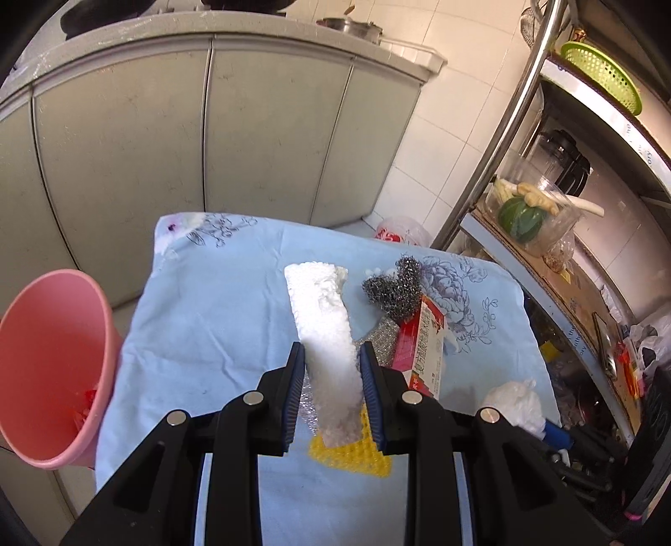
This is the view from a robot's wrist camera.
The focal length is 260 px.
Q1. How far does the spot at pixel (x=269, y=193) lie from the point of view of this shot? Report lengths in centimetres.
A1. 73.1cm

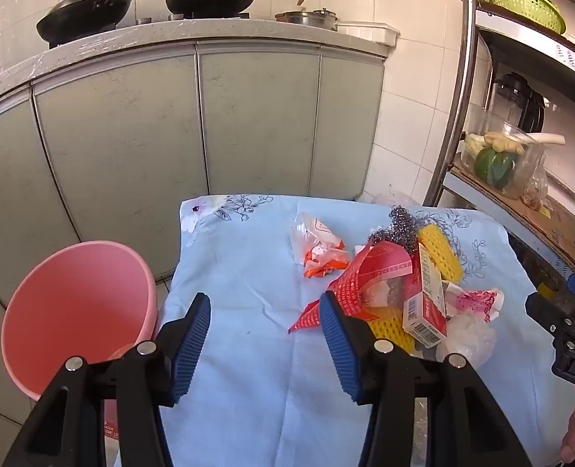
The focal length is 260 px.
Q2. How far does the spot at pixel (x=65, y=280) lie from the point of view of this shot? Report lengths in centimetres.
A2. 26.2cm

